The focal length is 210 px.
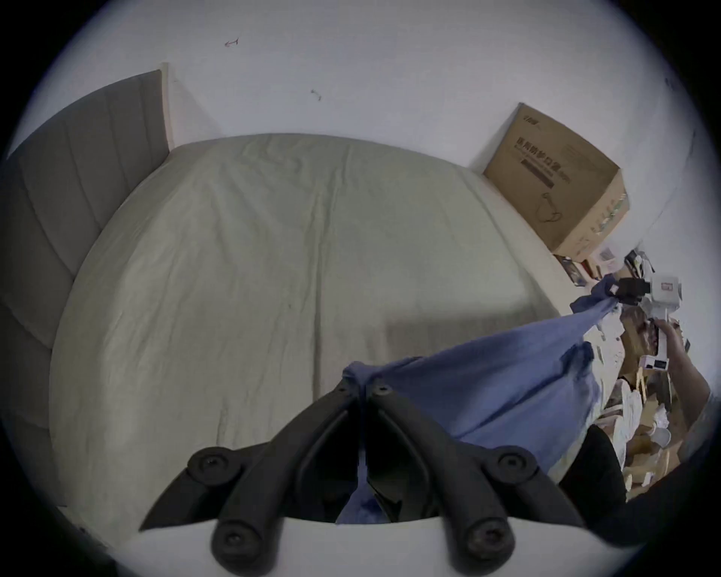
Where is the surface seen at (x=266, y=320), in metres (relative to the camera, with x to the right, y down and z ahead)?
(-0.116, 0.038, 0.245)

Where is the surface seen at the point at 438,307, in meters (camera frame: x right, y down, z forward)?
(0.121, 0.029, 0.320)

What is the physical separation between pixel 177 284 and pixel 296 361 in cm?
21.2

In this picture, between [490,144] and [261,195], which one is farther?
[490,144]

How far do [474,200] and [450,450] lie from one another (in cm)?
77.9

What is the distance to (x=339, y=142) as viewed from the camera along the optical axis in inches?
25.89

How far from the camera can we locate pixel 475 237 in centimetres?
47.7

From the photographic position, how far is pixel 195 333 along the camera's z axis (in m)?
0.209

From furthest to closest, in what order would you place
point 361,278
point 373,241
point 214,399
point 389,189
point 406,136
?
point 406,136 → point 389,189 → point 373,241 → point 361,278 → point 214,399

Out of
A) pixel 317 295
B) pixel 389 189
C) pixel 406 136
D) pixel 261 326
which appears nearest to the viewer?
pixel 261 326

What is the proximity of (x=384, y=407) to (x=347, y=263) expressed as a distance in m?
0.266

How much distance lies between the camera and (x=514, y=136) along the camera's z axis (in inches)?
27.45

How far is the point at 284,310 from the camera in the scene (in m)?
0.258

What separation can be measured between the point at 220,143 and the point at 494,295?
3.102 feet

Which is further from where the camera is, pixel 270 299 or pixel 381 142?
pixel 381 142

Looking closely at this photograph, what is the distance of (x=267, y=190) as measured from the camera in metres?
0.394

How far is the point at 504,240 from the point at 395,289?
0.445 m

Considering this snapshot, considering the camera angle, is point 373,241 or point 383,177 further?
point 383,177

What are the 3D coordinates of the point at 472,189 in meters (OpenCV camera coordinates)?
(0.440, -0.395, 0.708)

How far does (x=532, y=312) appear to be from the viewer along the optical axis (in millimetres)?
379

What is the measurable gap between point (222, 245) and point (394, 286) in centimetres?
28.1

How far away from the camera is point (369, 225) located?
0.393 metres

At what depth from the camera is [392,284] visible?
32.4 centimetres
